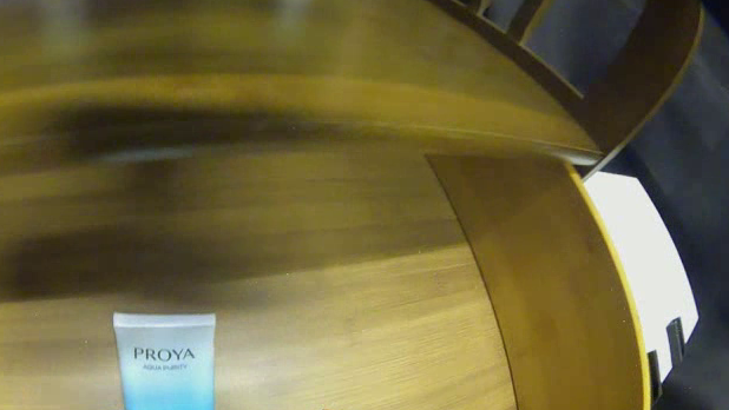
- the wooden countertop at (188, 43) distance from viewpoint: 11.8 cm.
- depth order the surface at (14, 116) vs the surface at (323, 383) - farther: The surface at (323, 383).
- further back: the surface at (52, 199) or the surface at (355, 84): The surface at (52, 199).
